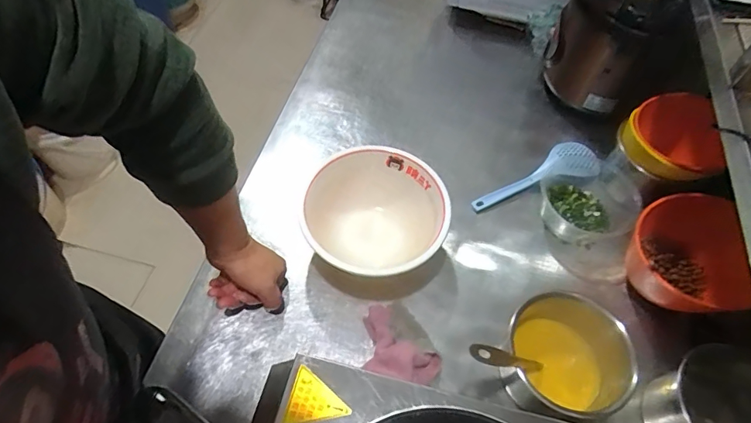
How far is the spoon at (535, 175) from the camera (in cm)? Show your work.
Edges: (471, 204), (591, 149)
Physical span parallel to the image plane ~ 21.3 cm
Apparent span = sqrt((591 - 471)**2 + (204 - 149)**2) = 132 px
Focal length ~ 460 px
Distance from the camera = focal length * physical span / apparent span = 460 * 21.3 / 132 = 74.2 cm
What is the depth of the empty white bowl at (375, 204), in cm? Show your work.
Edges: (300, 211), (450, 211)
Physical span parallel to the image plane ~ 21.1 cm
Apparent span = 450 - 300 = 150 px
Distance from the camera = focal length * physical span / apparent span = 460 * 21.1 / 150 = 64.7 cm
